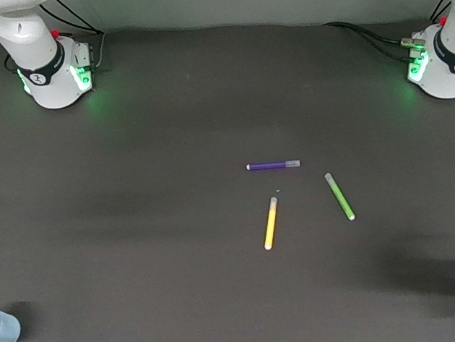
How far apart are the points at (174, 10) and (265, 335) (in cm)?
91.6
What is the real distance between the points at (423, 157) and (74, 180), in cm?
87.5
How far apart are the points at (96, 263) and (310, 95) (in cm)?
69.4
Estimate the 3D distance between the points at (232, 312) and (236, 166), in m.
0.371
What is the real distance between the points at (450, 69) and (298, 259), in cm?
59.4
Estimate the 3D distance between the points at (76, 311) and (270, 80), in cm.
76.8
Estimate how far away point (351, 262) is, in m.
1.084
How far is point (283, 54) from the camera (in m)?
1.289
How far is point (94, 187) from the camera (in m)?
1.177
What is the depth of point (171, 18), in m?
1.333
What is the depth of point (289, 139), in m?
1.203
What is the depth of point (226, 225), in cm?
113.1
